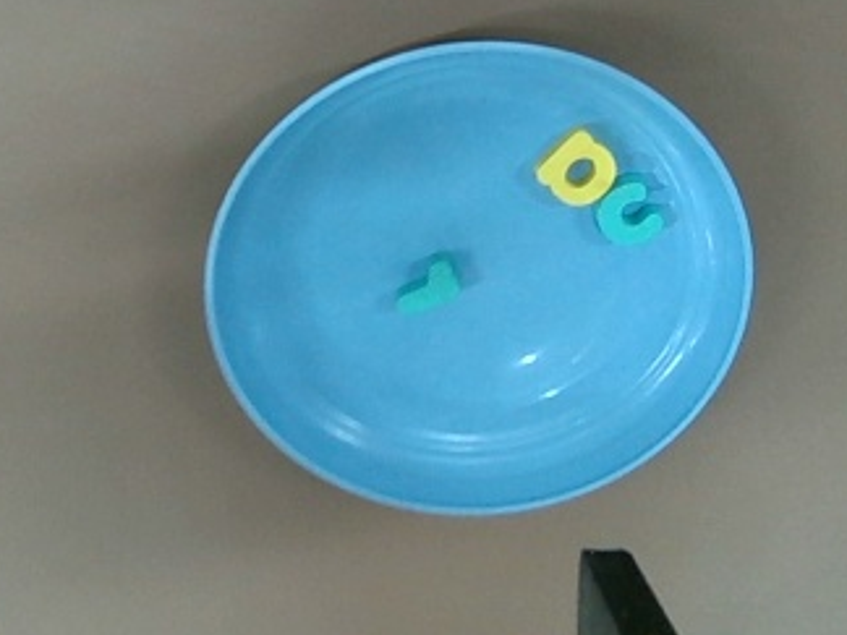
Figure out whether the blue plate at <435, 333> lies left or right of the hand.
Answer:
right
